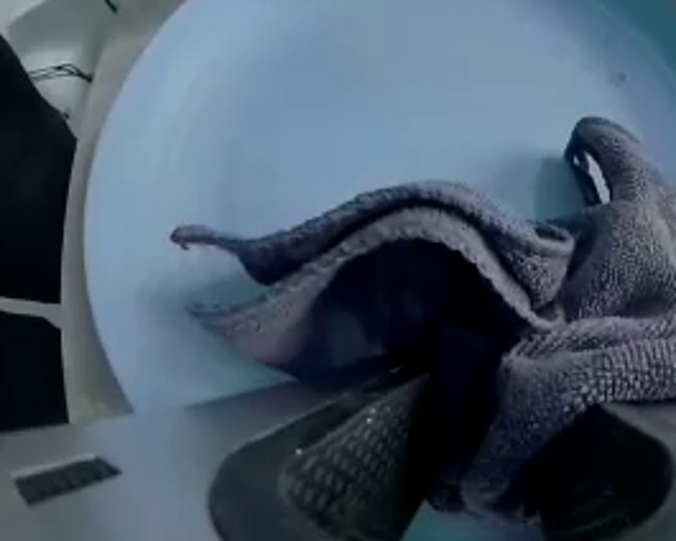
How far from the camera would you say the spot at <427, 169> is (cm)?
12.3
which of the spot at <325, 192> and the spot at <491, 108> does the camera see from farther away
spot at <325, 192>
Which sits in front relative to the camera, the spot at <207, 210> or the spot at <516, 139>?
spot at <516, 139>
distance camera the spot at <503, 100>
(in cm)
11.6
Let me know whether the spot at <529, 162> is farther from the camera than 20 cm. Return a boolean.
False
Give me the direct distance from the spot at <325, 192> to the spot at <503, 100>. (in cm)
7.2
